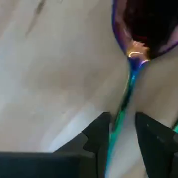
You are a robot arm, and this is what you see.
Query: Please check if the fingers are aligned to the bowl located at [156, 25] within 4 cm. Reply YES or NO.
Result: NO
